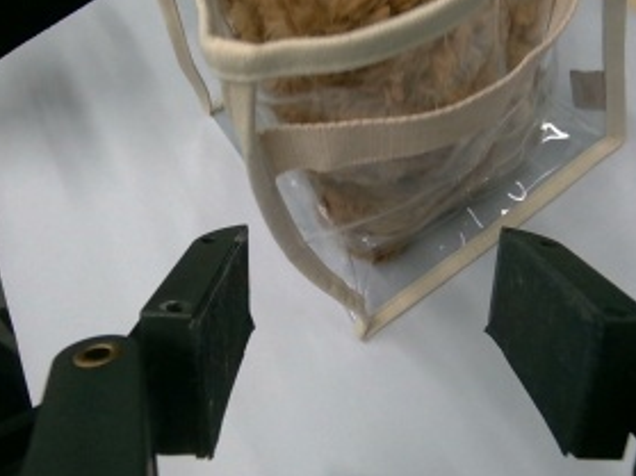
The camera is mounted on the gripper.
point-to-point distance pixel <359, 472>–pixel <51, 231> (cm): 31.3
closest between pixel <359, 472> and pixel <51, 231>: pixel <359, 472>
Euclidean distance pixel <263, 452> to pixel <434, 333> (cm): 11.6
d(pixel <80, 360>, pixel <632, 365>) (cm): 7.6
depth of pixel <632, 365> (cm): 7.0
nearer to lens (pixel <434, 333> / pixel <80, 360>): pixel <80, 360>
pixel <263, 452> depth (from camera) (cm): 27.9
